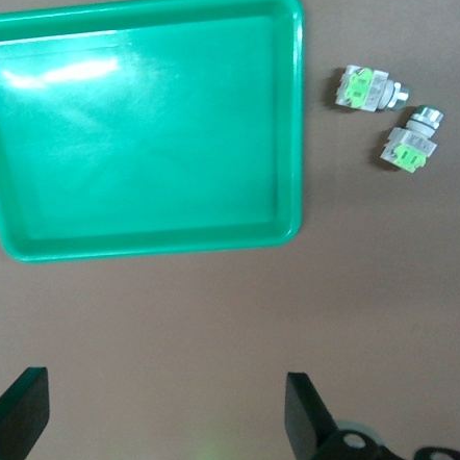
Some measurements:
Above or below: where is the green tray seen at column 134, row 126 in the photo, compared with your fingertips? above
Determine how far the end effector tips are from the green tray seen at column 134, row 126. 32.5 centimetres
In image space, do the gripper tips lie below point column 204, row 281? yes
